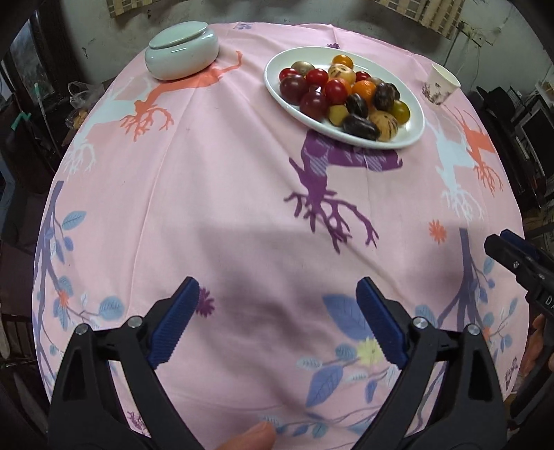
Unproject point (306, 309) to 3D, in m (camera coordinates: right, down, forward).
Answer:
(0.027, 0.083, 0.185)

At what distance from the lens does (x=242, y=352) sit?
0.544ft

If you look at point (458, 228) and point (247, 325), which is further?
point (458, 228)

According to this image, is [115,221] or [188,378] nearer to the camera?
[188,378]

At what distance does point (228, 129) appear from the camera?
243 mm

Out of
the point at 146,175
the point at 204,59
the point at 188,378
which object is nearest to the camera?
the point at 188,378

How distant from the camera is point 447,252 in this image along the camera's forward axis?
0.209 m

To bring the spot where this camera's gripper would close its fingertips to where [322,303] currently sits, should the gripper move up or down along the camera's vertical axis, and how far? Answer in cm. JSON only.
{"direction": "down", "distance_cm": 4.4}

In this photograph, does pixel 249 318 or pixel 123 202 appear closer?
pixel 249 318

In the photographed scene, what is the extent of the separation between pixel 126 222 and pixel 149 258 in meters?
0.054

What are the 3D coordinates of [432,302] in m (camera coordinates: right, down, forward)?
(0.184, 0.097, 0.188)

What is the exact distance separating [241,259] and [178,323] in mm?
114

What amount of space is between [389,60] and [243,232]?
0.504m

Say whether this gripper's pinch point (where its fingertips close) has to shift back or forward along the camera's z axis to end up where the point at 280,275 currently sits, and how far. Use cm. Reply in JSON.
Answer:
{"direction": "forward", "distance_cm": 6.4}

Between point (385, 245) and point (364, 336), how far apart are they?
9.9cm

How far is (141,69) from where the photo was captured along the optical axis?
11.54 inches

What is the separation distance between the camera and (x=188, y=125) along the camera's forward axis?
9.59 inches

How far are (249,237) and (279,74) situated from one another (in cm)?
25.2

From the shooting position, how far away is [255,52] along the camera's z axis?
0.311m

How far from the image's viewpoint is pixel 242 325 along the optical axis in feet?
0.576

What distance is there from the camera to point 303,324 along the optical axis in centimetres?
17.9

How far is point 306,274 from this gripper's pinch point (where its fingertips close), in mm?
73

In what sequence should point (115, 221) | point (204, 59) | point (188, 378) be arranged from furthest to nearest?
point (204, 59)
point (115, 221)
point (188, 378)

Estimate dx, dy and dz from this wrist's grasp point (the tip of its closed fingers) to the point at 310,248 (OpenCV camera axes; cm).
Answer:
(3.3, -0.7, 7.3)

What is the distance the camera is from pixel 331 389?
6.07 inches

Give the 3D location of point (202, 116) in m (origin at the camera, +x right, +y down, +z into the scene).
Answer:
(-0.100, -0.139, 0.250)

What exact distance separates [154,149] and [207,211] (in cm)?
11.8
